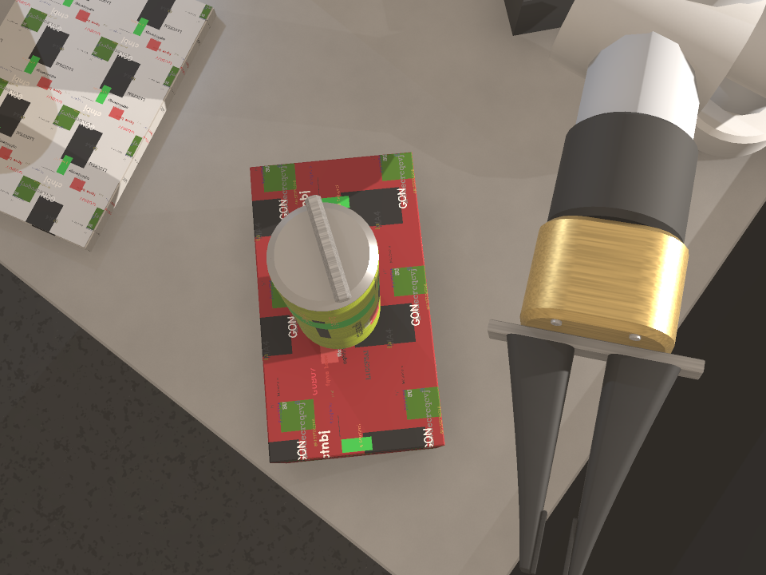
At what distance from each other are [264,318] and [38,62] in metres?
0.30

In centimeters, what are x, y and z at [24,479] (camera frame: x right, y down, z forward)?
(-57.9, 31.0, 131.0)

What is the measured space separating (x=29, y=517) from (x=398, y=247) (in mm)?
1046

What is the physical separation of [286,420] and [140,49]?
32.6cm

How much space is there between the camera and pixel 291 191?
527 millimetres

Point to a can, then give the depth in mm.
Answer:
(312, 282), 376 mm

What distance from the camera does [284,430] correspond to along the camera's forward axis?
49.4 centimetres

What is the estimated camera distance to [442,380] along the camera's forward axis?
1.928ft

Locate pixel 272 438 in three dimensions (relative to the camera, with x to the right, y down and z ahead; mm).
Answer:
(-67, 92, 493)

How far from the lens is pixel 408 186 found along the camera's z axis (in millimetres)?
527

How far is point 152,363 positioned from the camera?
0.59 m

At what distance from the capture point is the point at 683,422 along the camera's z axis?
836 millimetres

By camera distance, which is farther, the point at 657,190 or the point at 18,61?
the point at 18,61

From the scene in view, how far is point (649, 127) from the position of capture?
1.228ft

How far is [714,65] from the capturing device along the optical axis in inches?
15.40

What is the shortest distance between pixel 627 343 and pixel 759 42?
0.27 metres

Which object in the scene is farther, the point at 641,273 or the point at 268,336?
the point at 268,336

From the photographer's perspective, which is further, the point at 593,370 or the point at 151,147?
the point at 151,147
